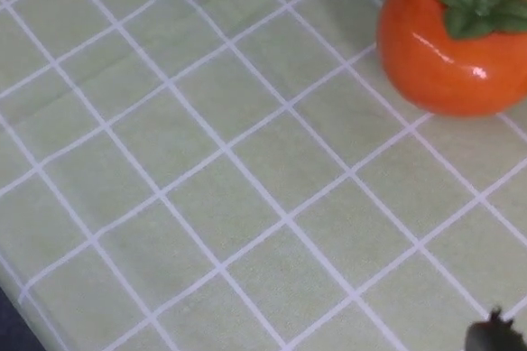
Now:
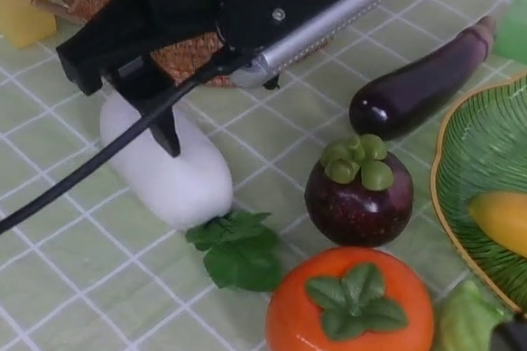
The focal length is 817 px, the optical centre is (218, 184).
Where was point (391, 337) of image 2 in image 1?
[520, 40]
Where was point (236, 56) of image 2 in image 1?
moved
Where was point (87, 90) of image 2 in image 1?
out of view
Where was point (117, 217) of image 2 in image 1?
out of view
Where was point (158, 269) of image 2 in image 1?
out of view
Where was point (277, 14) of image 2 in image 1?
out of view
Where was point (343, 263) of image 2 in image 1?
out of view
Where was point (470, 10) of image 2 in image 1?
out of view
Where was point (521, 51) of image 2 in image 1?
out of view
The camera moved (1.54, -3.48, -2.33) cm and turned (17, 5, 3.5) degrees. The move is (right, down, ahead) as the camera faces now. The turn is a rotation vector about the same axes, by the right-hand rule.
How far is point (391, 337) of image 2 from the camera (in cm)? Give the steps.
Match in image 1: (520, 40)
Lens distortion: small
Corrected for the turn = (520, 40) rotated by (-17, -5, -3.5) degrees = (437, 270)
Parallax in y = 270 - 337 = -67 px
Pixels from centre = 270 - 184 = 86 px
Depth = (focal length · move down - pixels from centre · move ahead) / parallax = (817 · (-3.48) - 86 · (-2.33)) / (-67) = (-2843.16 - (-200.38)) / (-67) = -2642.78 / (-67) = 39.4 cm
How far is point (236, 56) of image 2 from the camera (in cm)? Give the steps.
Match in image 1: it moved, so can't triangulate
Estimated depth ≈ 33.0 cm
